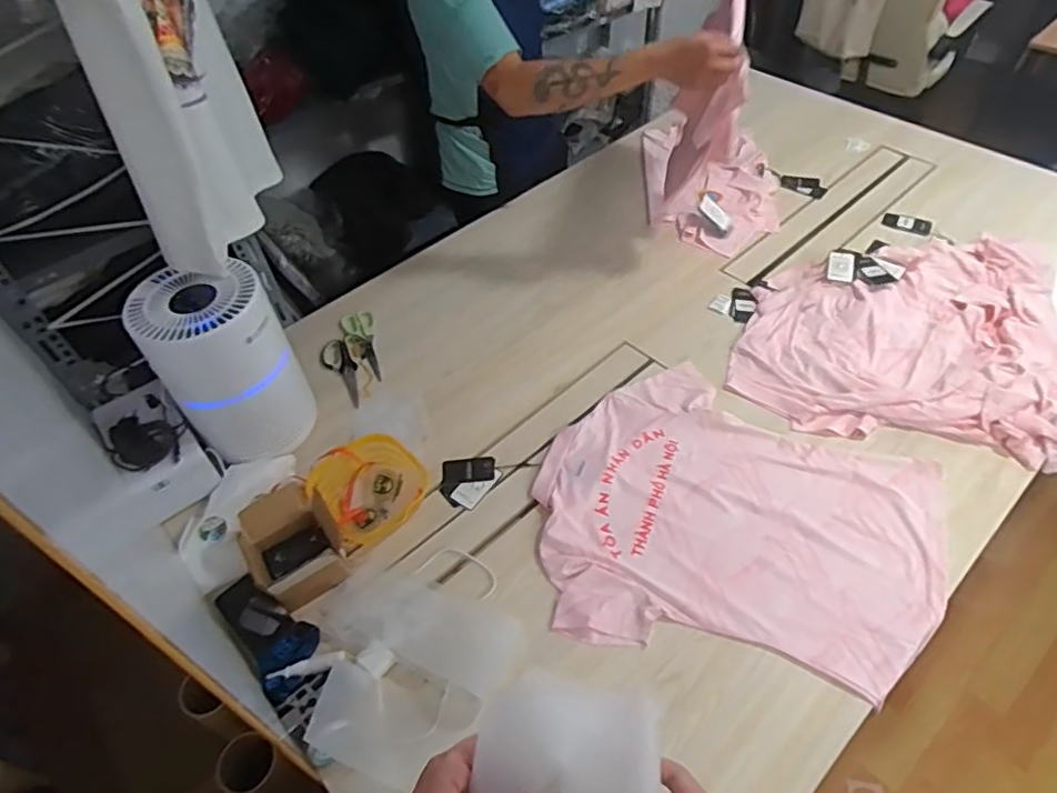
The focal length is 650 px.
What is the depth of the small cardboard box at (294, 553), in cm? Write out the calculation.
Opposite edges: (260, 496), (320, 596)
Actual span ≈ 17.2 cm
Span in pixels = sqrt((320 - 260)^2 + (596 - 496)^2) = 117 px
Distance from the camera = focal length * actual span / span in pixels = 650 * 17.2 / 117 = 95.6 cm
